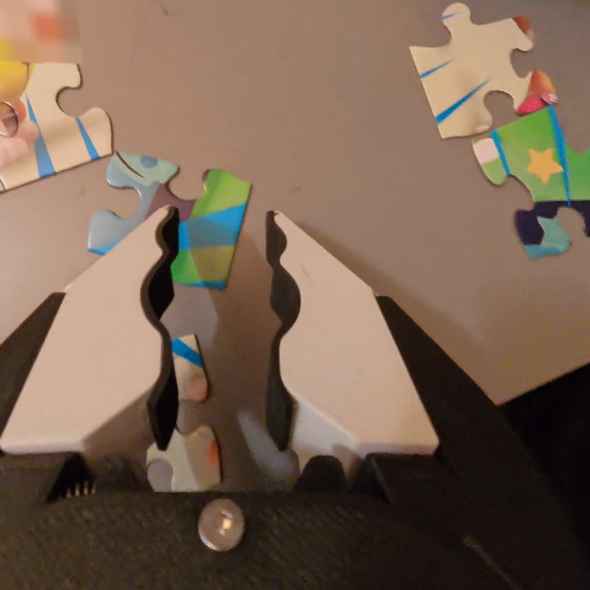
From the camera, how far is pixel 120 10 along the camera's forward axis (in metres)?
0.15

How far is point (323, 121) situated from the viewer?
16.9 cm

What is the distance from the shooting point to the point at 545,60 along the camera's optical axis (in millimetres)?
193

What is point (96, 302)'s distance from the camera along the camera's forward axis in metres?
0.09

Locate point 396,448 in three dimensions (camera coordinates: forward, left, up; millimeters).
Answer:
(70, -15, -24)

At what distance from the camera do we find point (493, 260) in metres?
0.19

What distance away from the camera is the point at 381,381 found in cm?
8.0

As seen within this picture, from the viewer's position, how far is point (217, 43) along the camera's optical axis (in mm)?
158

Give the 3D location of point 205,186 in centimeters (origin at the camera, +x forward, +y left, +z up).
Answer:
(15.7, 3.9, 4.7)

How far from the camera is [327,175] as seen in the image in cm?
17.0

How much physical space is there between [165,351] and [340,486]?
0.129 ft

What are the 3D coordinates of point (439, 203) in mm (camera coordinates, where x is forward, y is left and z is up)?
(181, -60, 42)

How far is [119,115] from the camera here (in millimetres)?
149
